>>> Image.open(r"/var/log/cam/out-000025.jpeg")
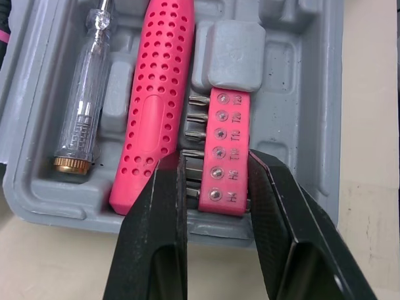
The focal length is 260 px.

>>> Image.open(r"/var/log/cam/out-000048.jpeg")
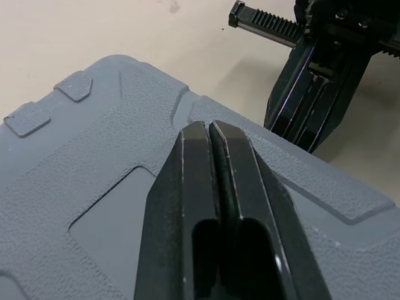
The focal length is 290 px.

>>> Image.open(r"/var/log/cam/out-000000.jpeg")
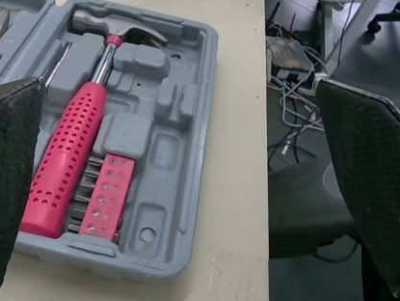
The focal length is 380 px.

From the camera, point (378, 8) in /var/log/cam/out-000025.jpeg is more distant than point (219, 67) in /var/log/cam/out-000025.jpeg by 0.036m.
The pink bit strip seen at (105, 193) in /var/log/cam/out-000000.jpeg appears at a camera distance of 0.187m.
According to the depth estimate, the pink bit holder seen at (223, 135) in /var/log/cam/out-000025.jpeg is 0.096m from the camera.
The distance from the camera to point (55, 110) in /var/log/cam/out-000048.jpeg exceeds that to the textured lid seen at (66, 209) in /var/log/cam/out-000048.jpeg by 0.023m.
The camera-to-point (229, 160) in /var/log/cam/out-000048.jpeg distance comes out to 0.070m.
